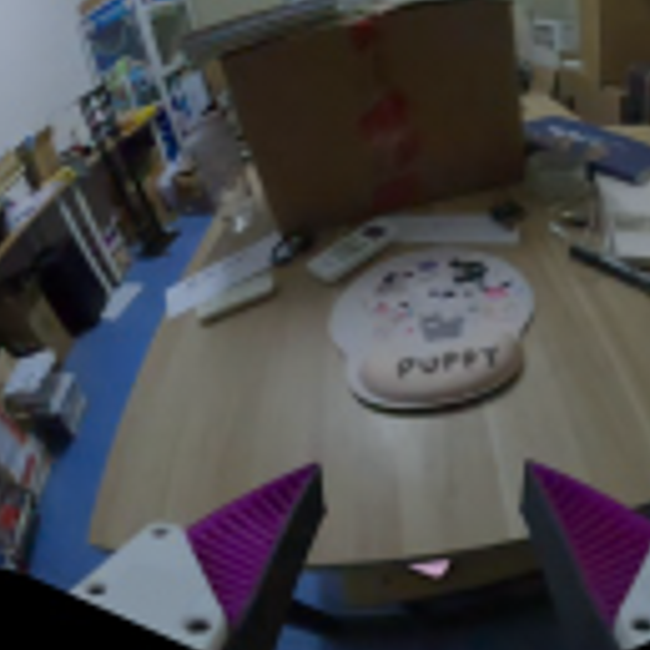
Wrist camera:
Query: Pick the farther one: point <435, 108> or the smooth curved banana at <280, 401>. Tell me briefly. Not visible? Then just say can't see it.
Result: can't see it
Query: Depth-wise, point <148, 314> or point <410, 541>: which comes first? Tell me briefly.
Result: Closer: point <410, 541>
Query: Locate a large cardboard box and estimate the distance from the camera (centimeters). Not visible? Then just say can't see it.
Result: <380, 103>, 55.9 cm
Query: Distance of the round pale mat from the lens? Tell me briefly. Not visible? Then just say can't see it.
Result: That's 45.2 cm.
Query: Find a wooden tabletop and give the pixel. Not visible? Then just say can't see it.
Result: <304, 445>
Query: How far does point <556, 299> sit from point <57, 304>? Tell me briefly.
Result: 239.7 cm
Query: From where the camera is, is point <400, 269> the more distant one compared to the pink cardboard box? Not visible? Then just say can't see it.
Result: can't see it
